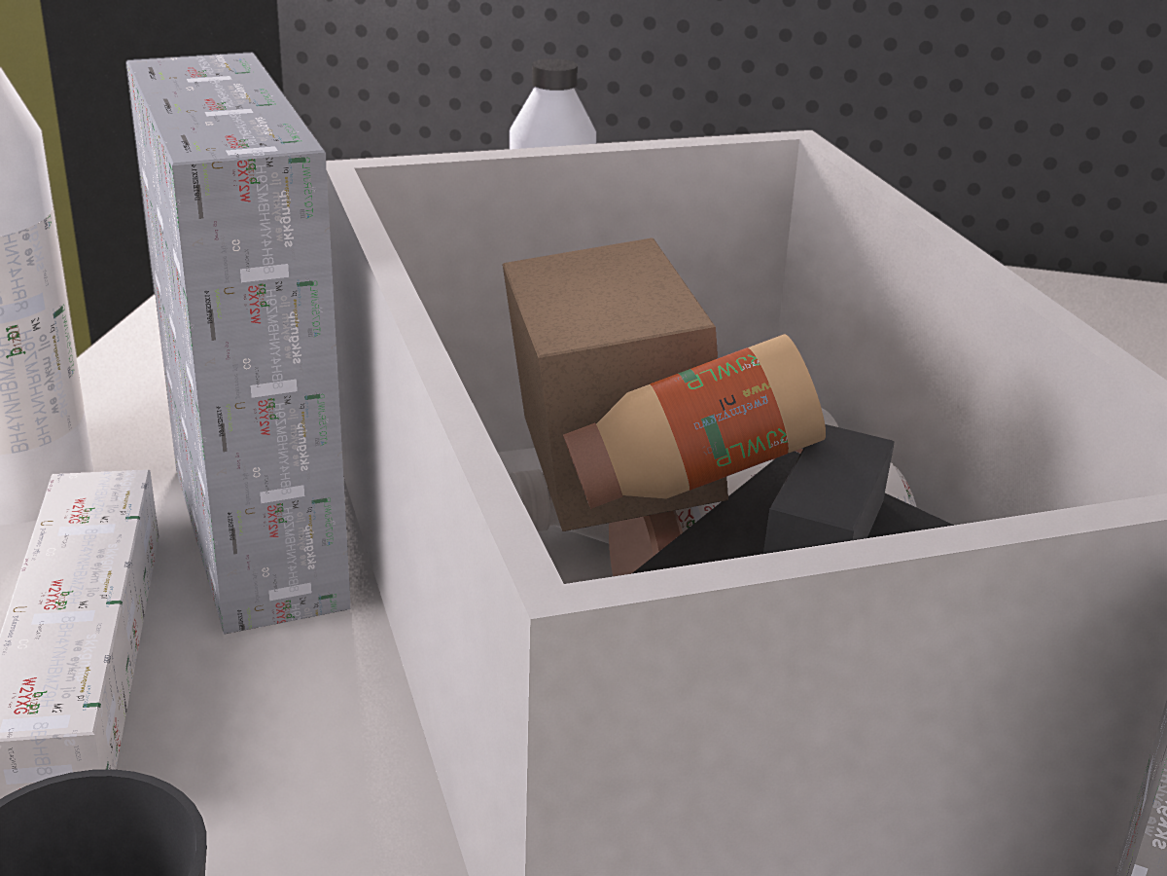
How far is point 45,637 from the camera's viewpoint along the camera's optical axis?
573 mm

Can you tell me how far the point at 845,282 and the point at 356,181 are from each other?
0.247 metres

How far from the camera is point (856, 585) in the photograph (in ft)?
1.339

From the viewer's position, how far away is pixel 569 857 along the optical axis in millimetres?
427

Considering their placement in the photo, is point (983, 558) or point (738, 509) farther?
point (738, 509)

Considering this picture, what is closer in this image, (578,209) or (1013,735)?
(1013,735)

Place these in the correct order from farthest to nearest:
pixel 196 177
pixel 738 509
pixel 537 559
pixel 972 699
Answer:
pixel 738 509, pixel 196 177, pixel 972 699, pixel 537 559

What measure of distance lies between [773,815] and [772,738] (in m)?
0.032

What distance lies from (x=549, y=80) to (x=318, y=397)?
40.5cm

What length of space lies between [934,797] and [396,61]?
2.674 ft

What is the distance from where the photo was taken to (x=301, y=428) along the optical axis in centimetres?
60.8

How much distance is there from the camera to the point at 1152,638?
0.458 metres

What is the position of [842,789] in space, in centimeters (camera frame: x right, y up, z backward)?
(8.1, -11.0, -44.9)

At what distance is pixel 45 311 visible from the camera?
0.681 m

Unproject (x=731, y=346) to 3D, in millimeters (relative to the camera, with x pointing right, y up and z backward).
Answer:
(83, 51, -800)

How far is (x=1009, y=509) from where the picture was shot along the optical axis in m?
0.600

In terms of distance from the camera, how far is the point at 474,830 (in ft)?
1.645
